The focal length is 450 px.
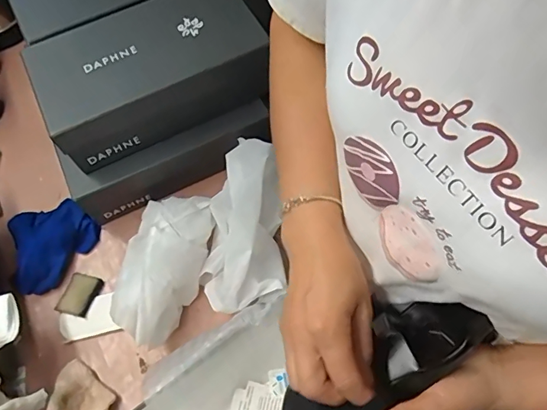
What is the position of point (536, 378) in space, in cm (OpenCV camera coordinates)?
(19.9, 13.2, 33.9)

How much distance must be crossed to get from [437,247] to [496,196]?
0.055 metres

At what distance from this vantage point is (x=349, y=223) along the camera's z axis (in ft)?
1.211

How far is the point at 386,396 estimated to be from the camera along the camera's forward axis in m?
0.326

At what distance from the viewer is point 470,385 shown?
329 millimetres

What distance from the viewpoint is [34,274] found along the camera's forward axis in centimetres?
62.5

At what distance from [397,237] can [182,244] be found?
0.353 m

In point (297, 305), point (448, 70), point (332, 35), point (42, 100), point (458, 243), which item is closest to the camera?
point (448, 70)

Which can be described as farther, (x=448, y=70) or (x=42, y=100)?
(x=42, y=100)

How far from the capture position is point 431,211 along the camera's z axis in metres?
0.269

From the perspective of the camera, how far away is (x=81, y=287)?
24.95 inches

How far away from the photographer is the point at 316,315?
319 millimetres

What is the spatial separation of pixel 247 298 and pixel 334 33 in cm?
36.3

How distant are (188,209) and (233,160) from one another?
10.2 centimetres

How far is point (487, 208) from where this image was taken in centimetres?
24.1

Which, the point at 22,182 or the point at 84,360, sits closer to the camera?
the point at 84,360

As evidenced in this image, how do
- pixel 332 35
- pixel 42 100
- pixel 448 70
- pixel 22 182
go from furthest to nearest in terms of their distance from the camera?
pixel 22 182
pixel 42 100
pixel 332 35
pixel 448 70

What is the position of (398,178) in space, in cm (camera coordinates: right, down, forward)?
(7.8, -1.7, 28.0)

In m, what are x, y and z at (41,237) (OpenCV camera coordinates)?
(-0.330, 0.046, 0.635)

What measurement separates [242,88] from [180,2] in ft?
0.475

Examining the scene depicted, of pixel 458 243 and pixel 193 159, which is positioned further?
pixel 193 159

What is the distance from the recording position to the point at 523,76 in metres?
0.207

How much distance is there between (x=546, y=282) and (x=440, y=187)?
0.072 meters
